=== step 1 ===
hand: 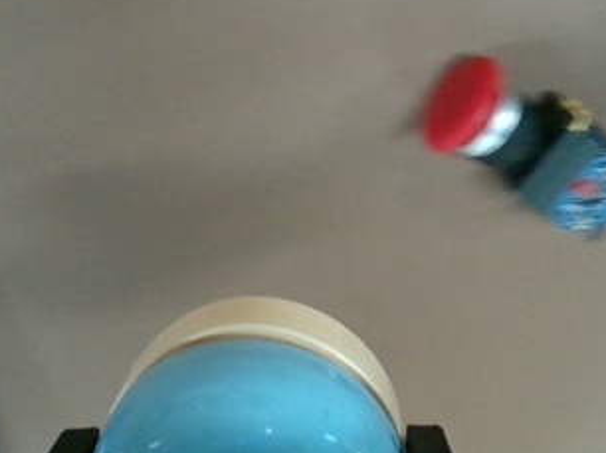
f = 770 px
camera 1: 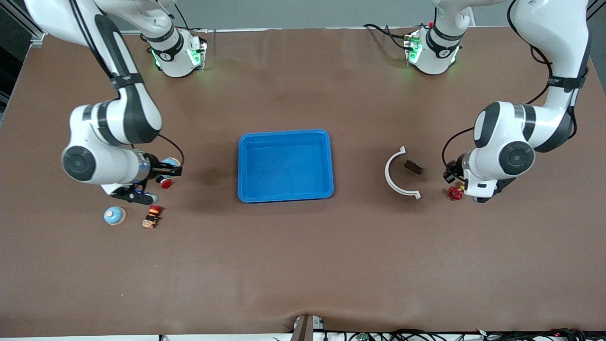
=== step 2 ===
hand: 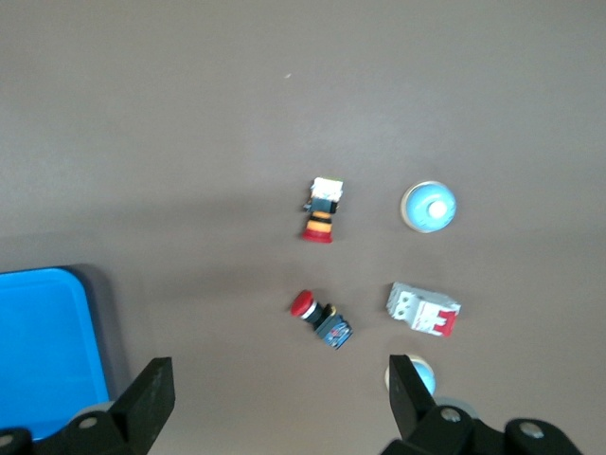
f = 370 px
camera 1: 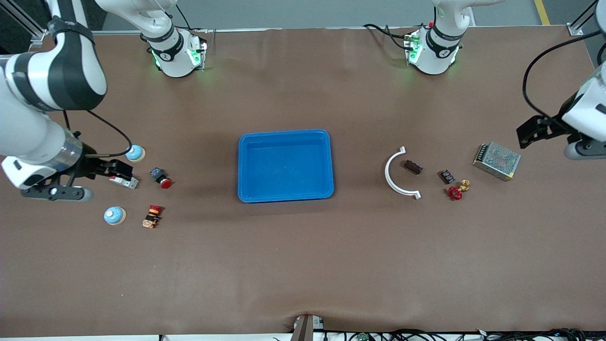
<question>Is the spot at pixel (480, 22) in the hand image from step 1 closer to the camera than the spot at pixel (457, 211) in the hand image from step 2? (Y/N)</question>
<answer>Y</answer>
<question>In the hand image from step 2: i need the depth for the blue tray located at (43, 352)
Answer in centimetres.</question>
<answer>48.1 cm</answer>
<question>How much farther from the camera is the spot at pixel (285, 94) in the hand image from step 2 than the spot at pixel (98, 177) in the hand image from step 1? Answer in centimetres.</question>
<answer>14.4 cm</answer>
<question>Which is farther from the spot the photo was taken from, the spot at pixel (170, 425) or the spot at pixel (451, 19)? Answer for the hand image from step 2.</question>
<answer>the spot at pixel (170, 425)</answer>
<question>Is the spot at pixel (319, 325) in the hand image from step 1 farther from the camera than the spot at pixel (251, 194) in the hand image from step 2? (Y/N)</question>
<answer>N</answer>
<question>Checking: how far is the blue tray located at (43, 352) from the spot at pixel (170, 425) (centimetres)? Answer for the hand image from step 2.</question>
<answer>19.5 cm</answer>
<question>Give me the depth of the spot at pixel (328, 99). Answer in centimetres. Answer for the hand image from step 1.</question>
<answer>28.9 cm</answer>
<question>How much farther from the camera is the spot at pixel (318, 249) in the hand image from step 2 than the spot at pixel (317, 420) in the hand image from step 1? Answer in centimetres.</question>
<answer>34.9 cm</answer>
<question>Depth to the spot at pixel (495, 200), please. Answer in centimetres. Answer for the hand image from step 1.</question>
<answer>31.2 cm</answer>
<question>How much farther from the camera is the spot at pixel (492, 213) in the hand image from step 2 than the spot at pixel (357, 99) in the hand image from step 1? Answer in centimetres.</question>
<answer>18.8 cm</answer>
